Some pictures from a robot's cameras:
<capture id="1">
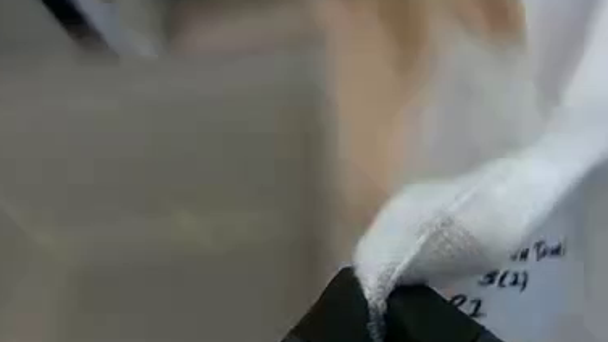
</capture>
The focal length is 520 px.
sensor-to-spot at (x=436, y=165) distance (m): 0.466
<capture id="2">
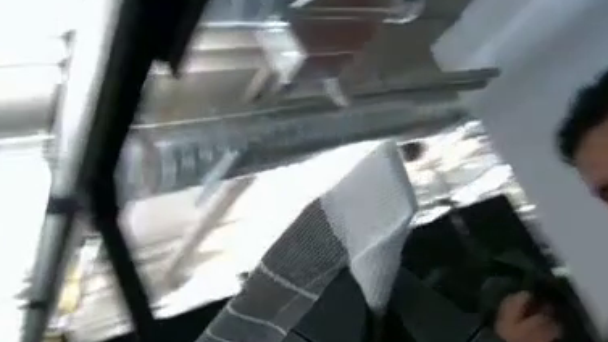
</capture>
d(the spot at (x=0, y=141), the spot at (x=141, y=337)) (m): 2.061
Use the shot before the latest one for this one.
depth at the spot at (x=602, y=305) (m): 0.357
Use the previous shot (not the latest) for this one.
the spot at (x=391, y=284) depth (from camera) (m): 0.091
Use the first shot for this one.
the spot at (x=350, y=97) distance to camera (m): 0.541
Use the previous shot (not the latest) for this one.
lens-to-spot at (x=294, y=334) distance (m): 0.071
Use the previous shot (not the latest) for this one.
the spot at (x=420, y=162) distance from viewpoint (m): 0.471
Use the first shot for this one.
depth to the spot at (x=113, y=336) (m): 0.438
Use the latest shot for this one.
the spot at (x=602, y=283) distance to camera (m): 3.041
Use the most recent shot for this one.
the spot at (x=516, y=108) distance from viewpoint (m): 3.478
